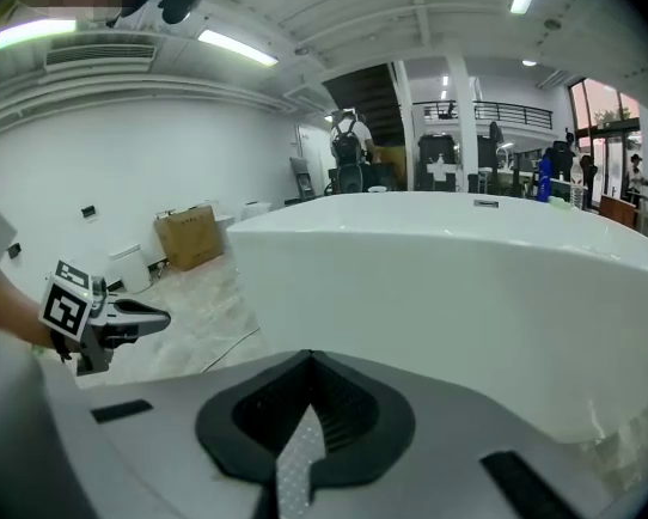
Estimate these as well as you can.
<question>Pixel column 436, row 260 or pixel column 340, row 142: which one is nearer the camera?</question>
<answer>pixel column 436, row 260</answer>
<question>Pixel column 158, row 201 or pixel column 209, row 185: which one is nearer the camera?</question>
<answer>pixel column 158, row 201</answer>
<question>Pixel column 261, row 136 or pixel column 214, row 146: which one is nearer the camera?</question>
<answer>pixel column 214, row 146</answer>
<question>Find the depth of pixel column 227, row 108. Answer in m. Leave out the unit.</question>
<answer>2.14</answer>
